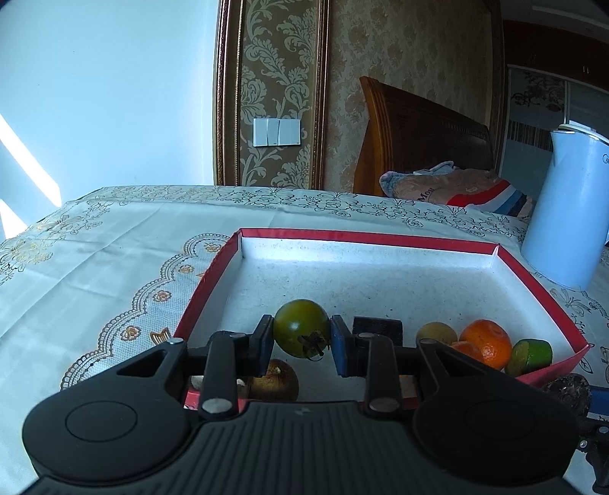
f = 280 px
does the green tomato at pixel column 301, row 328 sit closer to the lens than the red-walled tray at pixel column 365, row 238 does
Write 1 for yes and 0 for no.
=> 1
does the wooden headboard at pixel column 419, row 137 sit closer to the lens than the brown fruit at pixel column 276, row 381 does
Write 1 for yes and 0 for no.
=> 0
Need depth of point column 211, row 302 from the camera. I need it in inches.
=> 8.3 inches.
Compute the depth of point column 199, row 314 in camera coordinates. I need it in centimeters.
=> 18.9 centimeters.
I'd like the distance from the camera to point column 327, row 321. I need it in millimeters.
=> 141 millimeters.
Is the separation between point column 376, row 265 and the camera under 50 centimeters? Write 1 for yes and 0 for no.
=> 1
